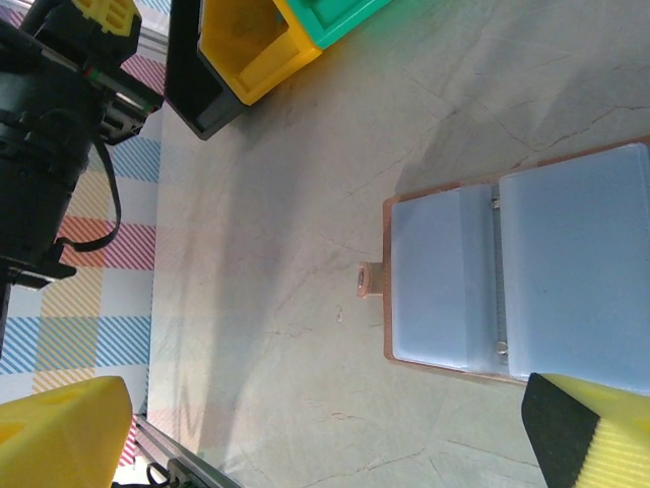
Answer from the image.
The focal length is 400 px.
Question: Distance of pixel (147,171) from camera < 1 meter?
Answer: yes

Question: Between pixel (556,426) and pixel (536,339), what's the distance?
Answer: 10.5 centimeters

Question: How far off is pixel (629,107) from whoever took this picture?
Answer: 16.5 centimeters

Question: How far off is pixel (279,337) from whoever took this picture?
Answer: 36.3 centimeters

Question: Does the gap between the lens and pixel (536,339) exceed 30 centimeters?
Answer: no

